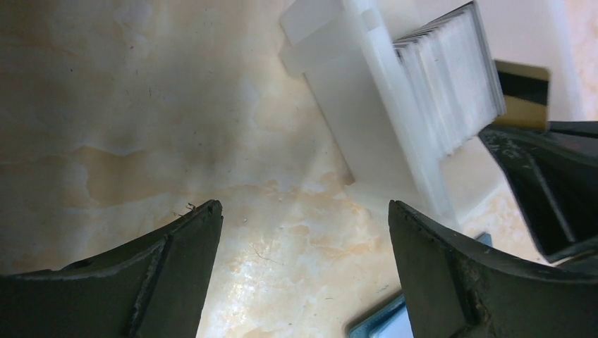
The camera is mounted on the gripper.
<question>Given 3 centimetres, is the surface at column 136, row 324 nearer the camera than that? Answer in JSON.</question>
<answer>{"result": false}</answer>
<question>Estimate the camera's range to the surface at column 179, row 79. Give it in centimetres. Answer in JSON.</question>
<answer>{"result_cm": 15.7}</answer>
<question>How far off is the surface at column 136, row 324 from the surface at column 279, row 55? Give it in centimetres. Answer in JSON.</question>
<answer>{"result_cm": 14.8}</answer>
